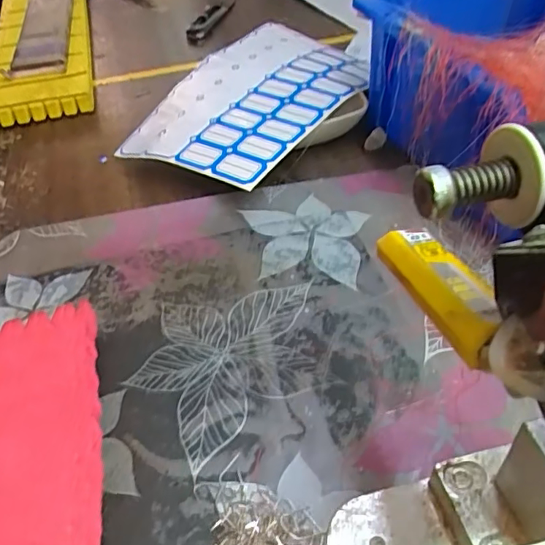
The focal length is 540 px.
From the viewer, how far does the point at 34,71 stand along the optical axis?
1.403ft

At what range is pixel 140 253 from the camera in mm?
289

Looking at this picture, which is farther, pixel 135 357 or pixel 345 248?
pixel 345 248

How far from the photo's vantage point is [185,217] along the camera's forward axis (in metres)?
0.302

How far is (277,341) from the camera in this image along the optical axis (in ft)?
0.790

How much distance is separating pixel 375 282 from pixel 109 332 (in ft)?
0.420

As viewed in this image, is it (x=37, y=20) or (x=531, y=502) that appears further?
(x=37, y=20)

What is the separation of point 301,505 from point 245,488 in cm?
2.0

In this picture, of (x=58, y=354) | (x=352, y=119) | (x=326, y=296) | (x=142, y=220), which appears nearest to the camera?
(x=58, y=354)

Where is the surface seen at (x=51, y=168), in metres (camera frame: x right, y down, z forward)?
(-0.148, -0.070, 0.364)

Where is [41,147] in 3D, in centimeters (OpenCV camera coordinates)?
(-16.3, -8.8, 38.4)

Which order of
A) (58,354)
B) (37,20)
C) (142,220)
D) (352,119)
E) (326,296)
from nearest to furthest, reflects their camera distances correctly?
1. (58,354)
2. (326,296)
3. (142,220)
4. (352,119)
5. (37,20)

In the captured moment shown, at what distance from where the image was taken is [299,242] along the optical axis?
0.936 feet

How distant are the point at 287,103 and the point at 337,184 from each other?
2.66 inches

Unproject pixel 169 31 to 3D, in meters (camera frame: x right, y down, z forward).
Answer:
(-0.100, -0.236, 0.532)

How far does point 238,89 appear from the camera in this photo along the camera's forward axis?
13.93 inches

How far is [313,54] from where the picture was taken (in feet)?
1.314

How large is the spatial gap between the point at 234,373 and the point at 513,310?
14.9 centimetres

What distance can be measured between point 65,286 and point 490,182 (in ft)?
0.744

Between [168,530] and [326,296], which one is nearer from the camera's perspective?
[168,530]

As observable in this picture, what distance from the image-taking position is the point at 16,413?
0.670 feet

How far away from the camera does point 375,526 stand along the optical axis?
0.162 meters

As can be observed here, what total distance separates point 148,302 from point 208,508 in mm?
106
